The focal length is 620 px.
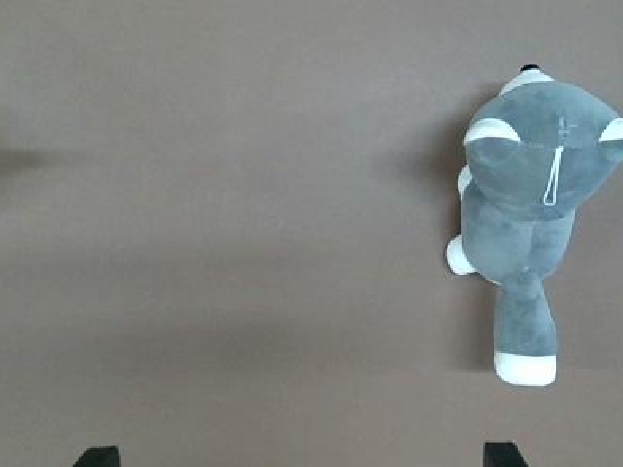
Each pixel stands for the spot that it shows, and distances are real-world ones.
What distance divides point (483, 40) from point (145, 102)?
33.9cm

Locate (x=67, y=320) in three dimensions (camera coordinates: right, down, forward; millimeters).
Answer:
(-251, 90, 648)

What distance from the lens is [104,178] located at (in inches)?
24.77

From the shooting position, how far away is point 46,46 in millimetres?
618

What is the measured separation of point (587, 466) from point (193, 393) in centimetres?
42.1

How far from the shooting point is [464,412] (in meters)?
0.633

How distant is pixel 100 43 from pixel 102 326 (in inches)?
11.23

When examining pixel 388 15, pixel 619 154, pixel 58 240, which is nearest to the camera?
pixel 619 154

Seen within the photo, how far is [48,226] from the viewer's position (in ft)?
2.093

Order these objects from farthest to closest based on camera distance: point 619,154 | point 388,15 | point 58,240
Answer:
point 58,240, point 388,15, point 619,154

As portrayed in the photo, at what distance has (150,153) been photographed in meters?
0.623

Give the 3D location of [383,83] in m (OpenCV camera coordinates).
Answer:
(0.072, -0.148, 0.602)

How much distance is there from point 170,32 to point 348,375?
1.273 feet

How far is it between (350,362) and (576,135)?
321 mm

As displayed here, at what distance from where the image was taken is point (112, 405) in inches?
25.78

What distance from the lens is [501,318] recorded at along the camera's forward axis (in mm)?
529

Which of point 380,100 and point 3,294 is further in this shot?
point 3,294

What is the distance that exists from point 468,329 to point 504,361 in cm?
10.7

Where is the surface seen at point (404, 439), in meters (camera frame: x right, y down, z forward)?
(0.098, 0.216, 0.640)

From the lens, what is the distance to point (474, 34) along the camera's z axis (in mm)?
592

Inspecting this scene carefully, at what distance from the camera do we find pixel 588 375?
0.620 metres

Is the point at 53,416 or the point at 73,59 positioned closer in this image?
the point at 73,59

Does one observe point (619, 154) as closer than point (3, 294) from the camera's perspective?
Yes
